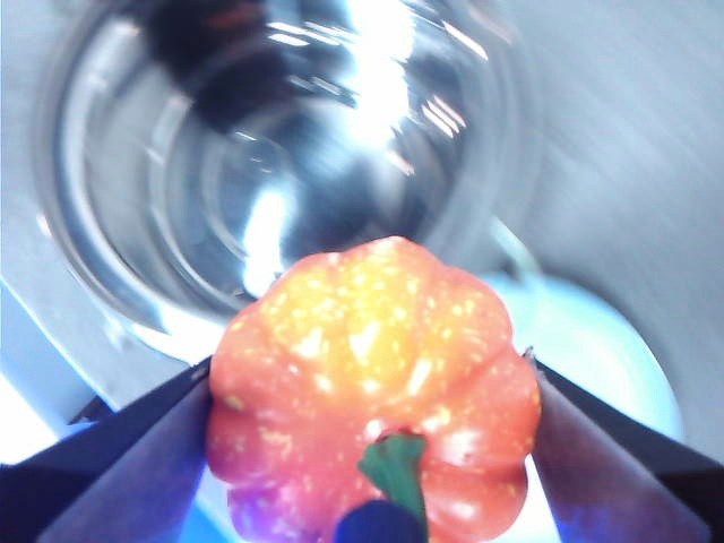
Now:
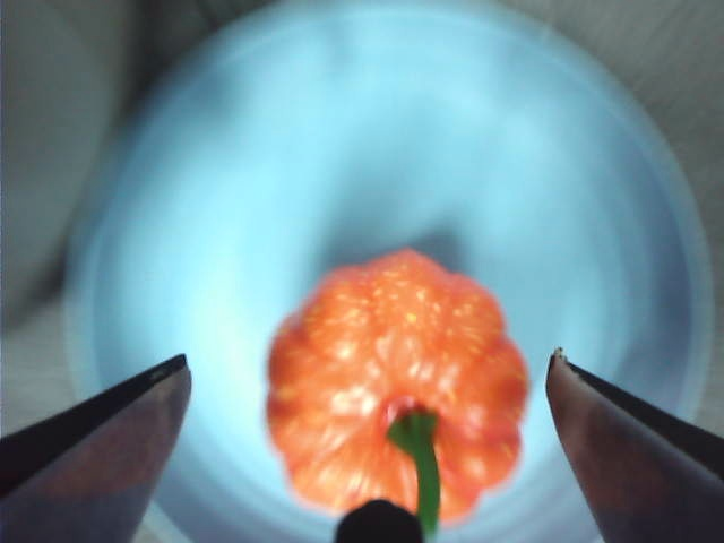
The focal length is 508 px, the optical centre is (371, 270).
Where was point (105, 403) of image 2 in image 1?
on the gripper
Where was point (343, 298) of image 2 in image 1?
moved
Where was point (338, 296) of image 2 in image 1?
moved
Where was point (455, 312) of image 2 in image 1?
moved
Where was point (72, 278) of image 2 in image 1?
hidden
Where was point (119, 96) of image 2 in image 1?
hidden
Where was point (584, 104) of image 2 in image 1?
[661, 380]
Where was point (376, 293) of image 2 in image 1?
moved
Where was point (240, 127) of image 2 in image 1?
hidden
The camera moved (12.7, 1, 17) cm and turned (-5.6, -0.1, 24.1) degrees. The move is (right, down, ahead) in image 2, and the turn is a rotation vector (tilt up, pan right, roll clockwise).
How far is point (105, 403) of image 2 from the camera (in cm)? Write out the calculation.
Match in image 1: it moves with the camera, so can't triangulate
Depth: about 9.9 cm
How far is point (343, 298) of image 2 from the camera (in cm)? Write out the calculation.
Match in image 1: it moved, so can't triangulate
Depth: about 13.9 cm
